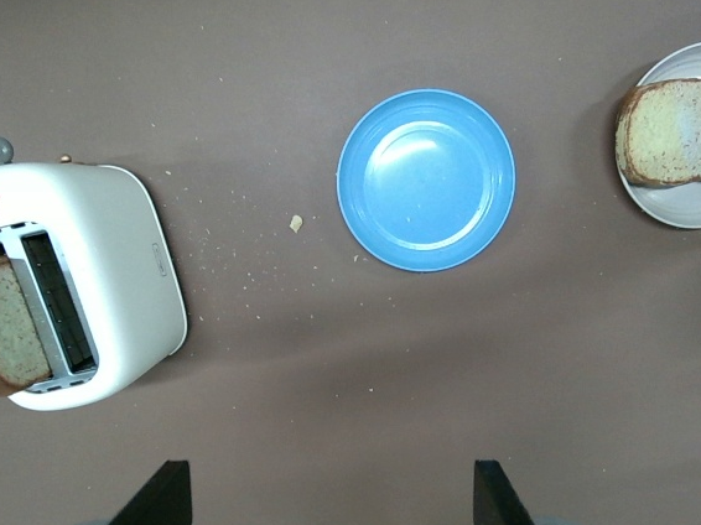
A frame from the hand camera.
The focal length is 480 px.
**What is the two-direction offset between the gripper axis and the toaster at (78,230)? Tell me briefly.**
Move the gripper 236 millimeters left and 90 millimeters up.

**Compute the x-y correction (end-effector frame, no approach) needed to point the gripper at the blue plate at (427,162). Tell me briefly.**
Correction is 81 millimeters right and 171 millimeters up.

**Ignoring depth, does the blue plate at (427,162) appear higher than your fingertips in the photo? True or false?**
True.

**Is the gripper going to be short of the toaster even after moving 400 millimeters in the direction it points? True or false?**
false

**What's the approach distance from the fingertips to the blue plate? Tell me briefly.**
396 millimeters from the fingertips.

